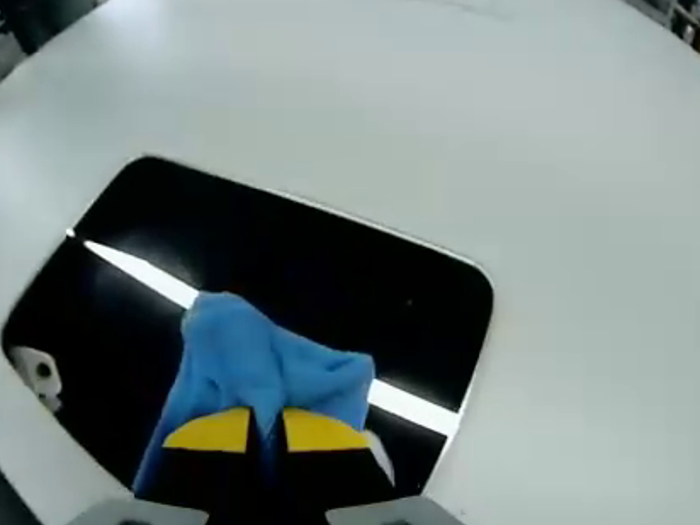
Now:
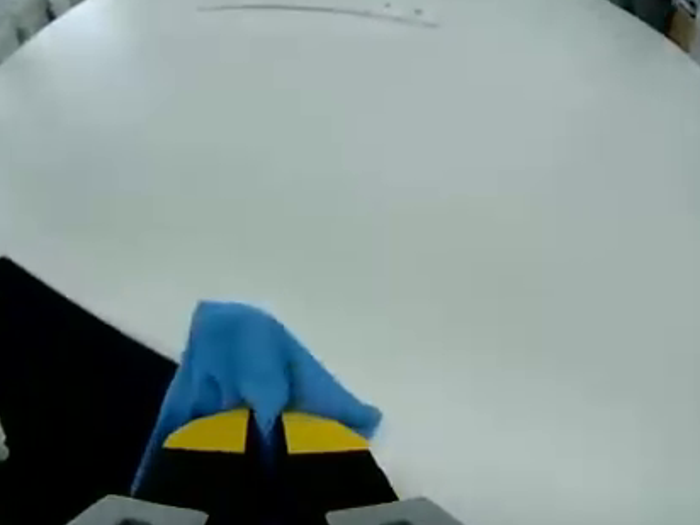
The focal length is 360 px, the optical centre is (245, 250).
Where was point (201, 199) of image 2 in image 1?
[356, 115]
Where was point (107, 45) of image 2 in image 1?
[207, 5]
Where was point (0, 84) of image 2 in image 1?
[83, 36]
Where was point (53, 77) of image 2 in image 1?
[153, 28]
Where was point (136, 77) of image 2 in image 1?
[254, 28]
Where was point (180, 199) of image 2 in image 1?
[337, 114]
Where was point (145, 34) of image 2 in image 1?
out of view
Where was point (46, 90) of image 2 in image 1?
[150, 37]
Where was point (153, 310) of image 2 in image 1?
[334, 190]
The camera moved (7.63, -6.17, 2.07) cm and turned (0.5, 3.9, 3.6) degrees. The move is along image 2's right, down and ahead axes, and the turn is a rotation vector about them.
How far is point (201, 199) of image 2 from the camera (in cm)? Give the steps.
Same point in image 1: (356, 115)
Lens distortion: too large to triangulate
Depth by eye: about 19.8 cm
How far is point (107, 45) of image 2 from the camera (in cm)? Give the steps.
Same point in image 1: (207, 5)
Lens distortion: too large to triangulate
Depth by eye: about 38.0 cm
